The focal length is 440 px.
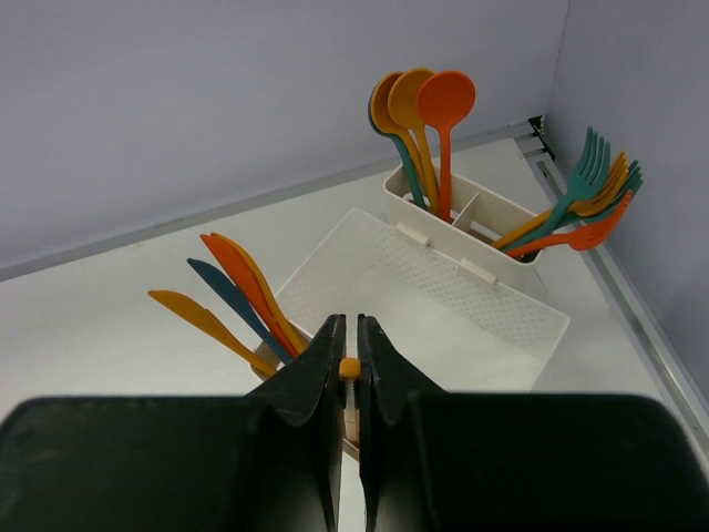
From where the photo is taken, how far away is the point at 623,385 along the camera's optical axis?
362 millimetres

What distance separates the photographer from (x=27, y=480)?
0.03 meters

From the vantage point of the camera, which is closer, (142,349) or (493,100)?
(142,349)

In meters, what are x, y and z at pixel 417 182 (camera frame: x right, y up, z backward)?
(0.053, 0.065, -0.349)

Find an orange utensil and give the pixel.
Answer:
(349, 368)

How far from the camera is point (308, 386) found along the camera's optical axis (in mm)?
85

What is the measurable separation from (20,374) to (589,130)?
0.60 meters

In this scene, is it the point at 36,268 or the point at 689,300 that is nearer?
the point at 689,300

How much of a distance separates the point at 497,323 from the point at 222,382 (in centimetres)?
27.2

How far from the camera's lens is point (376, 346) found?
11.0 centimetres

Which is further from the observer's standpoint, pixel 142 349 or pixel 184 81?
pixel 142 349

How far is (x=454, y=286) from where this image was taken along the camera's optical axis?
377 millimetres

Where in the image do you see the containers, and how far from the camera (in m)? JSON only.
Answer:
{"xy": [444, 299], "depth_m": 0.414}

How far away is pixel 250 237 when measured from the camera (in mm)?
528

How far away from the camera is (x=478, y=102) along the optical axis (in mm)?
523

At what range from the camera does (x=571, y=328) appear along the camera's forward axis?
1.297ft

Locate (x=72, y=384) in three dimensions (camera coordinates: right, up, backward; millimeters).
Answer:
(-304, -131, -472)

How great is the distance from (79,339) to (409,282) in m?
0.39

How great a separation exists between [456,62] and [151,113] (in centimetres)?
33.5
